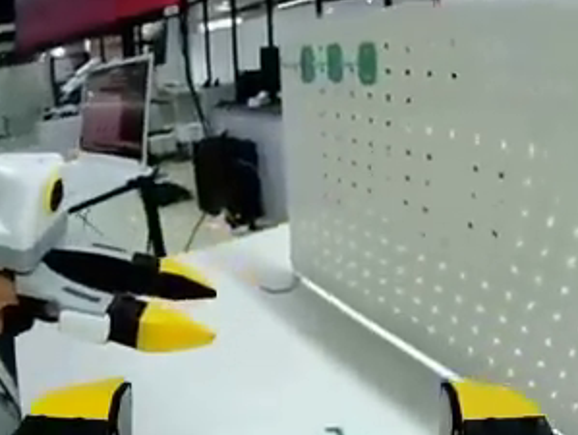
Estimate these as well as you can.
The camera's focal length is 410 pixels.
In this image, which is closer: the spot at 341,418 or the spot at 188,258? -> the spot at 341,418
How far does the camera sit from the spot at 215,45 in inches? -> 221.6 inches
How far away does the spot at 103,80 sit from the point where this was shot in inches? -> 34.8 inches
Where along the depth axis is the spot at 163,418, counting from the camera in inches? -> 14.4 inches
